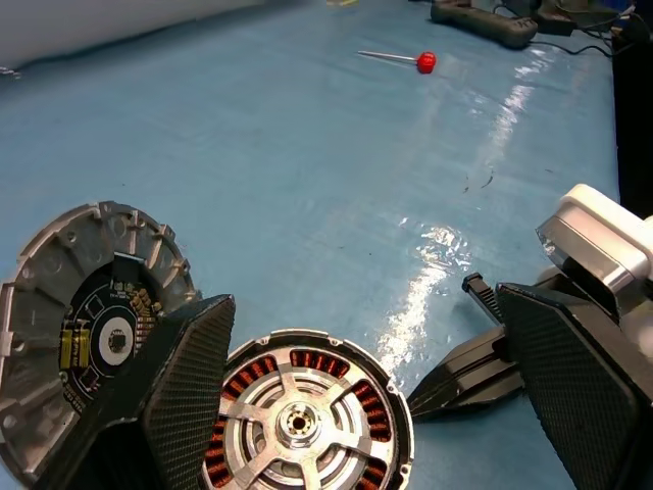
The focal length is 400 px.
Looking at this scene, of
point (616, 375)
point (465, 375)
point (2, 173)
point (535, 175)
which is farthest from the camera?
point (535, 175)

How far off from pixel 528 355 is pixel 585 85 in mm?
591

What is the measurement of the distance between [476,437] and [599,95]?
0.519 meters

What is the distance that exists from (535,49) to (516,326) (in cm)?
66.8

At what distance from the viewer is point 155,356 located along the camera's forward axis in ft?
0.232

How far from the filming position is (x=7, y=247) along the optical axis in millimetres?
259

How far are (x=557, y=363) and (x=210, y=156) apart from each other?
1.064 feet

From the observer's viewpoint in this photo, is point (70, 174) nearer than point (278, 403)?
No

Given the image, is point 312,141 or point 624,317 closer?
point 624,317

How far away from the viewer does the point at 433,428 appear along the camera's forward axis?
20.0 centimetres

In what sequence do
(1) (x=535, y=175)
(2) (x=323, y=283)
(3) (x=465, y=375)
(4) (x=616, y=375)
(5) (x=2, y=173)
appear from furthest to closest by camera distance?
(1) (x=535, y=175) > (5) (x=2, y=173) > (2) (x=323, y=283) > (3) (x=465, y=375) > (4) (x=616, y=375)

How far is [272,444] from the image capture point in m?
0.165

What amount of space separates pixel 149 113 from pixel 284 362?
313 millimetres

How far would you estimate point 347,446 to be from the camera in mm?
166

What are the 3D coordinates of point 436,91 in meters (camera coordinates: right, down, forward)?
(0.130, -0.189, 0.475)

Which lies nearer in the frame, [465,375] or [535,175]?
[465,375]

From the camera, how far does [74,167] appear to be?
322 millimetres

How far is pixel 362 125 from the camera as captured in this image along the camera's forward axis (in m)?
0.407

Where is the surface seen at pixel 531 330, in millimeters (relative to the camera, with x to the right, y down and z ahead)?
(46, 18, 90)

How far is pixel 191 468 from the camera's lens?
0.075m

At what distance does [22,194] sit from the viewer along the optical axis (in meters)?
0.295

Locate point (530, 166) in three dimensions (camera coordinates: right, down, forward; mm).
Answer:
(194, -80, 382)

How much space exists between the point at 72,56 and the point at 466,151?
1.456 feet
